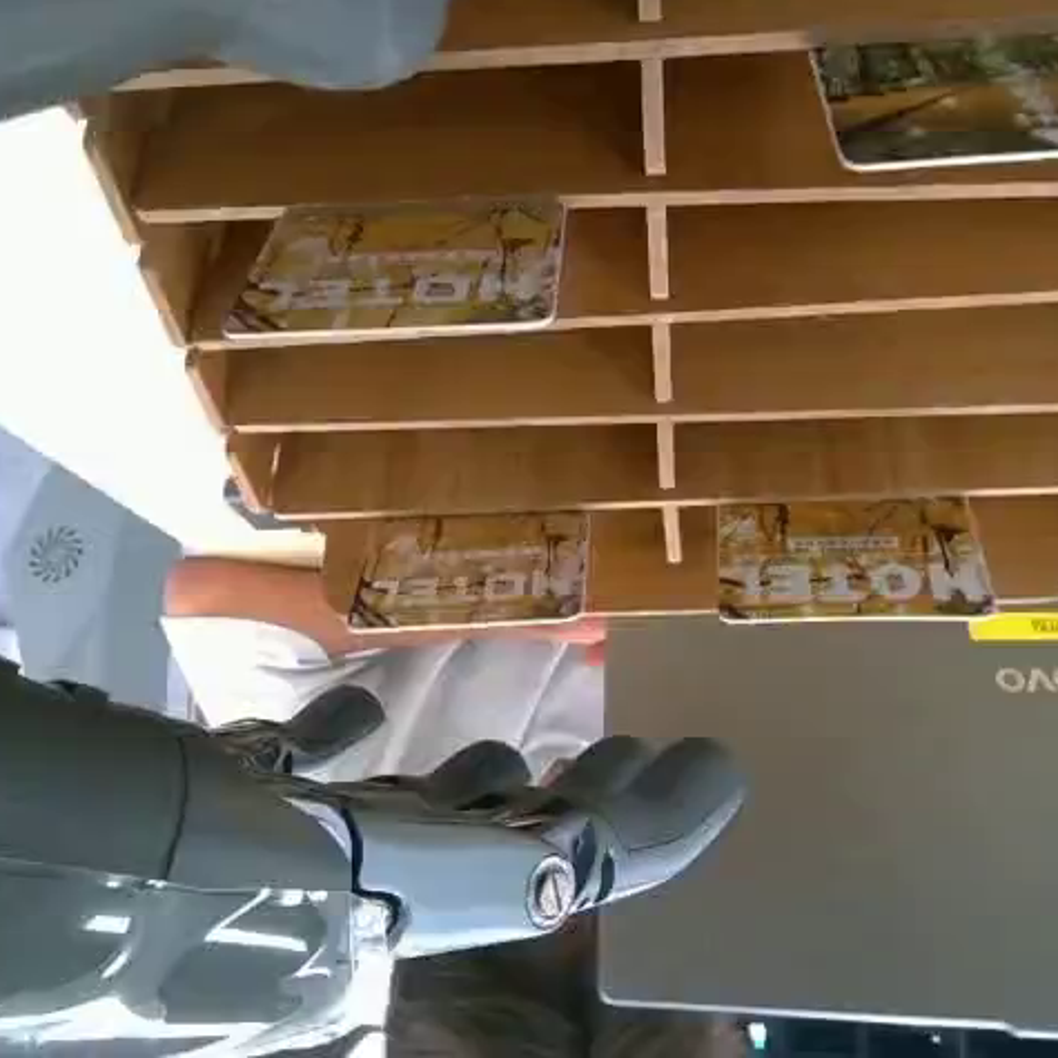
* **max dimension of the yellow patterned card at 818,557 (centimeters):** 6
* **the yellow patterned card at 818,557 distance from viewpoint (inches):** 8
